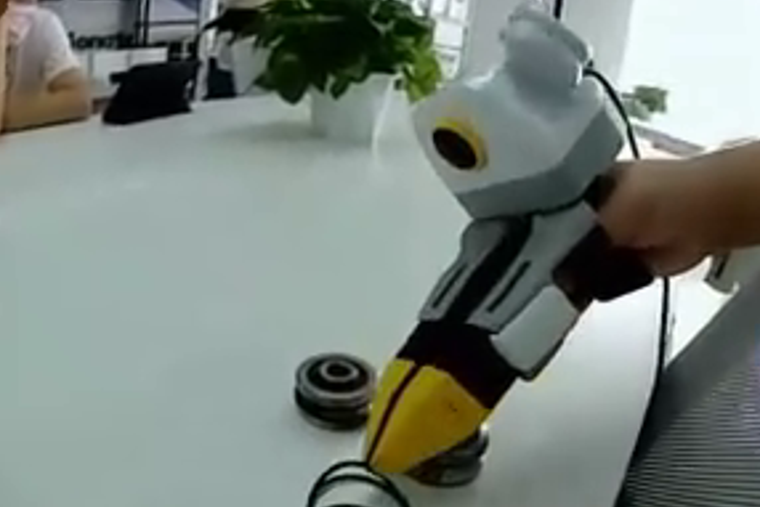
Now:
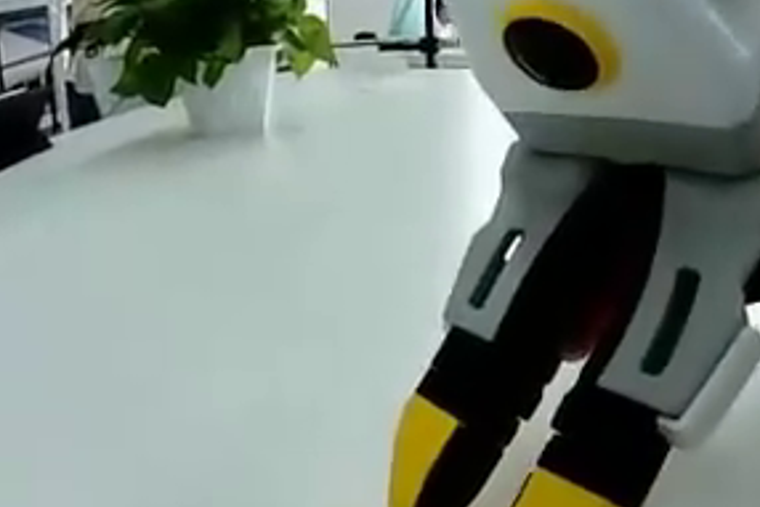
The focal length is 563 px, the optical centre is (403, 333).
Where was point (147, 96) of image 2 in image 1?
[281, 93]
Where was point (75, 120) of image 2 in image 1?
[212, 92]
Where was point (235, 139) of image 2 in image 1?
[347, 145]
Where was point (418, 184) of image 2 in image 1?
hidden
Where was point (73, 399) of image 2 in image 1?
[201, 278]
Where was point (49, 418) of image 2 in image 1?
[185, 283]
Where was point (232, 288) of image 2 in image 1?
[315, 244]
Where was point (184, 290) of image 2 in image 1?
[284, 239]
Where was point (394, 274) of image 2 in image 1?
[422, 261]
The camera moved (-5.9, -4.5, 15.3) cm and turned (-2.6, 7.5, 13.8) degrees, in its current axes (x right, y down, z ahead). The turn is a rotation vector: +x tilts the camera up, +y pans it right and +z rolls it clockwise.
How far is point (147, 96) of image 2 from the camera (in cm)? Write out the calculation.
Match in image 1: (281, 93)
Lens distortion: too large to triangulate
Estimated depth ≈ 68.4 cm
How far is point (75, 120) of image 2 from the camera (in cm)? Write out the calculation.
Match in image 1: (212, 92)
Lens distortion: too large to triangulate
Estimated depth ≈ 127.1 cm
